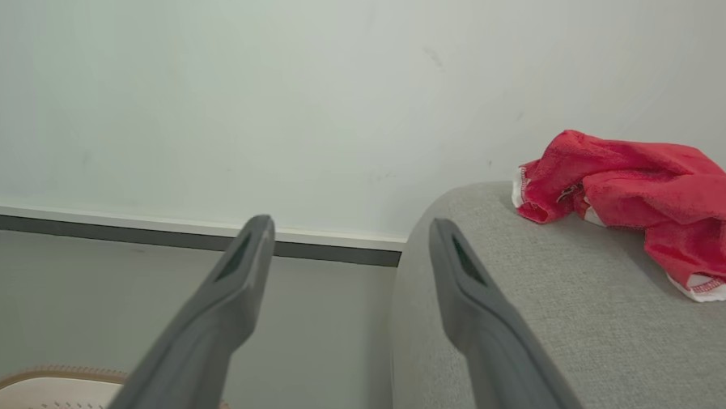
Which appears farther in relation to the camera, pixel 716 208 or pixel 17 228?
pixel 17 228

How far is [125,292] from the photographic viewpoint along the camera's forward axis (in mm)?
726

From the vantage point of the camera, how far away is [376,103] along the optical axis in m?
0.675

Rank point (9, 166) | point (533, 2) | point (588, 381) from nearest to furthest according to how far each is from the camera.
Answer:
1. point (588, 381)
2. point (533, 2)
3. point (9, 166)

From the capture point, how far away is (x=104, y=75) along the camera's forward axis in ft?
2.193

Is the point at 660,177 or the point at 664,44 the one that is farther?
the point at 664,44

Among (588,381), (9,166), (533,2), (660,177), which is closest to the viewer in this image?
(588,381)

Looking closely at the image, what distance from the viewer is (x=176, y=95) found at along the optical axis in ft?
2.235

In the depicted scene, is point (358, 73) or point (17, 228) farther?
point (17, 228)

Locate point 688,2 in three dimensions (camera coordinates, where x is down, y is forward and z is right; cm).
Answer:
(-30.3, 57.3, 48.6)

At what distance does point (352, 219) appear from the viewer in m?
0.801

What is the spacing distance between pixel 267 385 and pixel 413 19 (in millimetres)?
605

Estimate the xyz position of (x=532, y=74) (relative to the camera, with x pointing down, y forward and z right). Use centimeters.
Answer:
(-21.1, 63.9, 27.4)

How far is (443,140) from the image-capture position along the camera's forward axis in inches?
27.74

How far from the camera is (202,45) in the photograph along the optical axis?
2.095 feet

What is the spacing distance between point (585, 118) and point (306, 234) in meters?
0.557

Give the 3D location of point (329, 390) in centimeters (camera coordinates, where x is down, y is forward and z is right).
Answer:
(28.3, 59.8, -5.2)

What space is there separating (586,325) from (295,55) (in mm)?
559

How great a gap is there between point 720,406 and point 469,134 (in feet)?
1.762

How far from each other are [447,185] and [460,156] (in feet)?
0.203

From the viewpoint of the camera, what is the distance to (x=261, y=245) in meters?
0.096

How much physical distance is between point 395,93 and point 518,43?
206 millimetres

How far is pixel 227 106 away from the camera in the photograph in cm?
68.9
